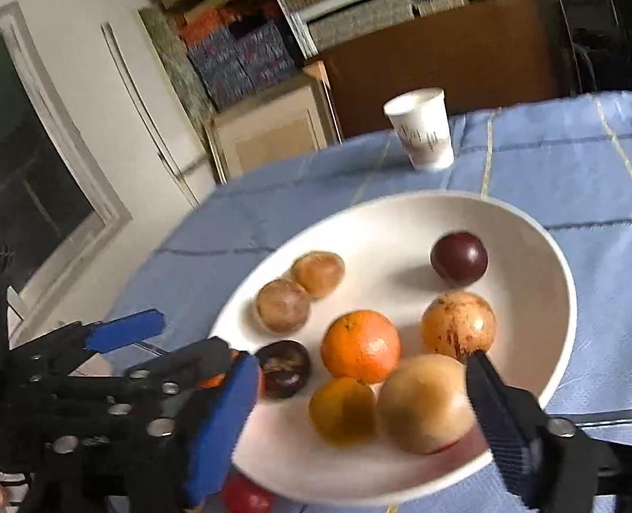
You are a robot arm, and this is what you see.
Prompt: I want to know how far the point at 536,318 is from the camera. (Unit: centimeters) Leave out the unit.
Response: 17.7

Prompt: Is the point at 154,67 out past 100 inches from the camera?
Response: no

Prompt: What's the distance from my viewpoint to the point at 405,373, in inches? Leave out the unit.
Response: 5.6

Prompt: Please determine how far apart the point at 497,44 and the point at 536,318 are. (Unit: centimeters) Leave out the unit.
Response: 109.3

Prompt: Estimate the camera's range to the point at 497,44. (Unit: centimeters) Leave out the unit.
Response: 88.4

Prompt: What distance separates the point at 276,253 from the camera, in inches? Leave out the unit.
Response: 13.0

